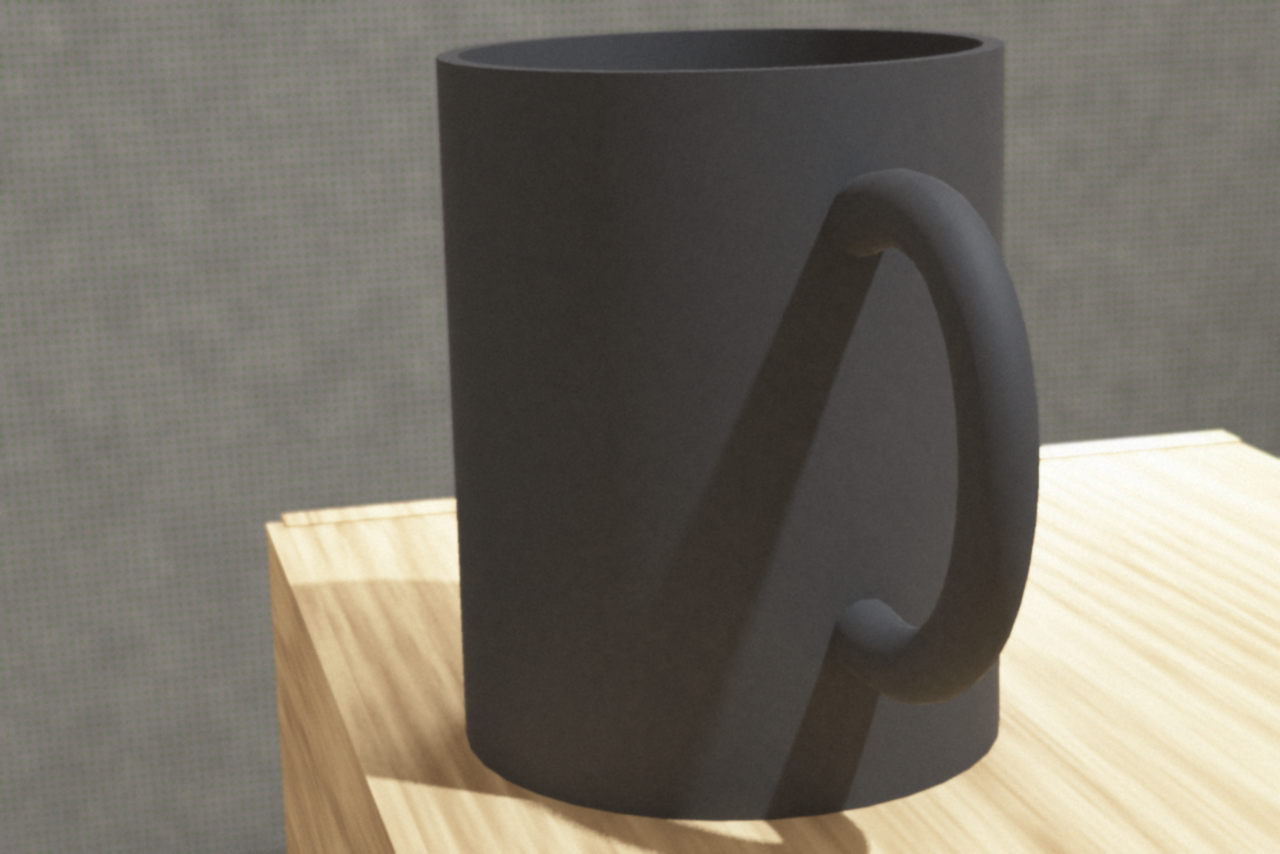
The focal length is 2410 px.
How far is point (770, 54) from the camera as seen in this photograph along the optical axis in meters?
0.379

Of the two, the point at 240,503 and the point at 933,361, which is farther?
the point at 240,503

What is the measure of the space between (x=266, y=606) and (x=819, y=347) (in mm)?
2627

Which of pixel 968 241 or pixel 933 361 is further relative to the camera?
pixel 933 361

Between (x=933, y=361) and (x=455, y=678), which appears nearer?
(x=933, y=361)

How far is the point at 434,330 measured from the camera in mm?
2866

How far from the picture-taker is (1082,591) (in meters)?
0.424

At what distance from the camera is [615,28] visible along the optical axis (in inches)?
111.92

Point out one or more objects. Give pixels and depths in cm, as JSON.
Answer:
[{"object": "mug", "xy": [734, 414], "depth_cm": 31.4}]

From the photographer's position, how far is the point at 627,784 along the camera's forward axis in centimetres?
32.8

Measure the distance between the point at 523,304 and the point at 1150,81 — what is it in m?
2.814

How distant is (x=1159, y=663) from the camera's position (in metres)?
0.385

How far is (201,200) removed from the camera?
2766 mm

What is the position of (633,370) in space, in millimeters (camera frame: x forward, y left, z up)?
(315, 1, 7)

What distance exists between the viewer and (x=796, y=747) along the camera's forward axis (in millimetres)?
325

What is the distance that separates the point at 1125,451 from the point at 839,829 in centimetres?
21.9

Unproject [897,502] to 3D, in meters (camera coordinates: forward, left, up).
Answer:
(0.323, -0.034, -0.010)

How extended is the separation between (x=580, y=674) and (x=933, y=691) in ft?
0.168
